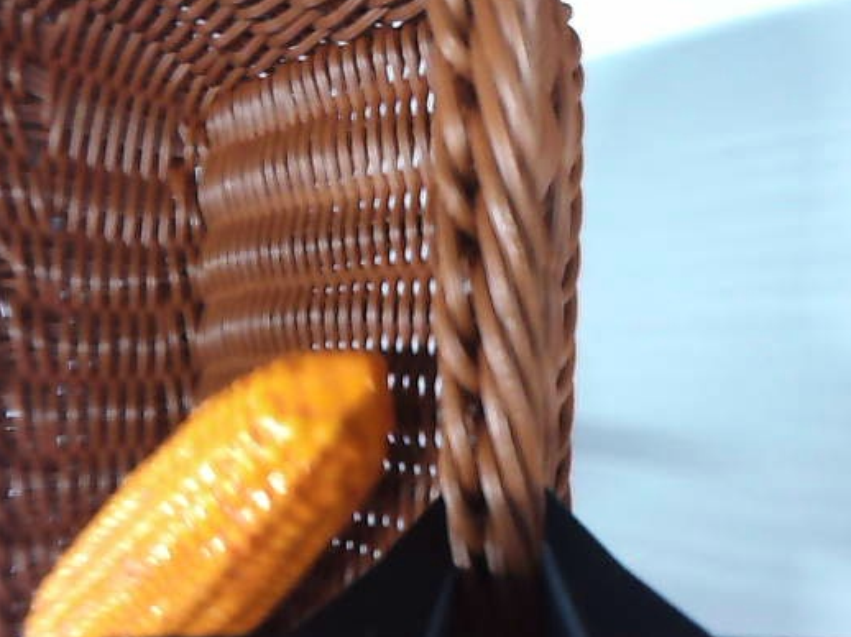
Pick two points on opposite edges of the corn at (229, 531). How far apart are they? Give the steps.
Real size ≈ 4.8 cm
Endpoints: (149, 455), (291, 589)
Apparent size = √((291 - 149)² + (589 - 455)²) = 195 px
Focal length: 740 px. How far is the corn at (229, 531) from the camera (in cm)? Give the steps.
Depth = focal length · real size / apparent size = 740 · 4.8 / 195 = 18.2 cm
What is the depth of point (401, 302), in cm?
19.6
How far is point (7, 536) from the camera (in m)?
0.214
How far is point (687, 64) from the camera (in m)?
0.332
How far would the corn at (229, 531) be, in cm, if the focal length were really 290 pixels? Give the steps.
Depth = focal length · real size / apparent size = 290 · 4.8 / 195 = 7.1 cm
